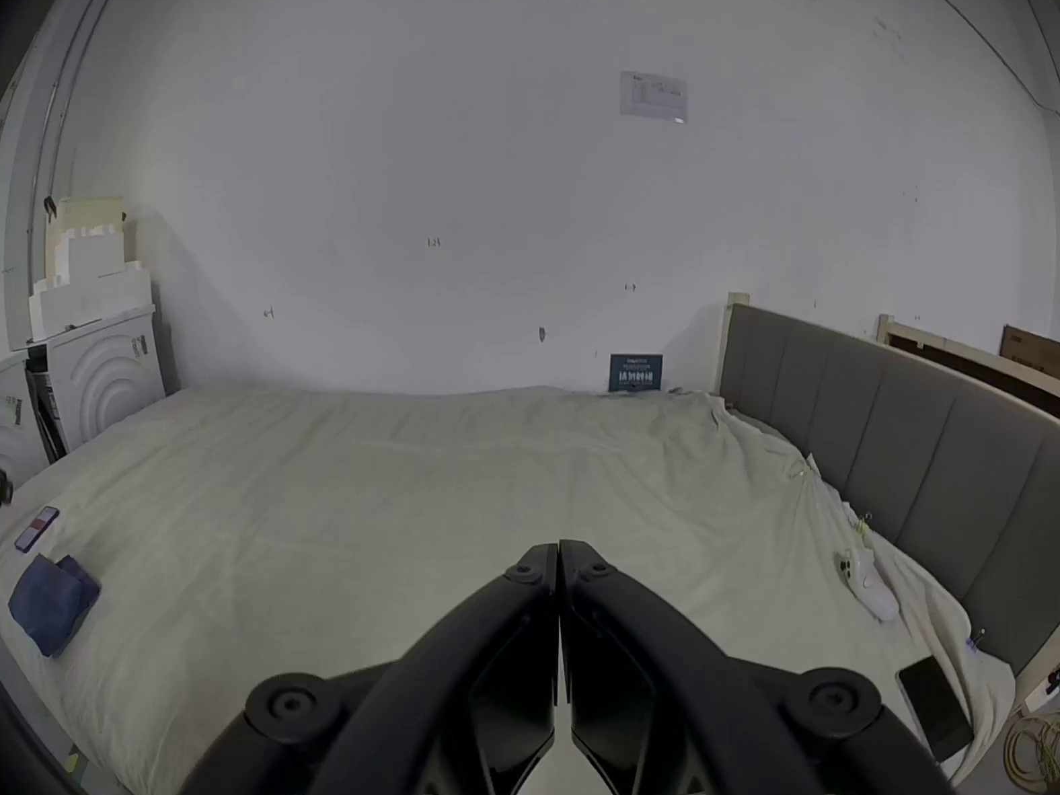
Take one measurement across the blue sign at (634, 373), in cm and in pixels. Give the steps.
Physical span: about 17.5 cm
Edge pixels: (609, 373), (661, 373)
Span in the image = 661 - 609 = 52 px
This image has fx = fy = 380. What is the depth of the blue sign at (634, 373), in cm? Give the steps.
Distance from the camera = focal length * physical span / span in the image = 380 * 17.5 / 52 = 127.9 cm
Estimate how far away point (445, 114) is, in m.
0.941
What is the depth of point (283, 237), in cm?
99.5
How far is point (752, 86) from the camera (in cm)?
95.7
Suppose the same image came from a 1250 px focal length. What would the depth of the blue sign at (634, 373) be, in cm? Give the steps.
Distance from the camera = focal length * physical span / span in the image = 1250 * 17.5 / 52 = 420.7 cm
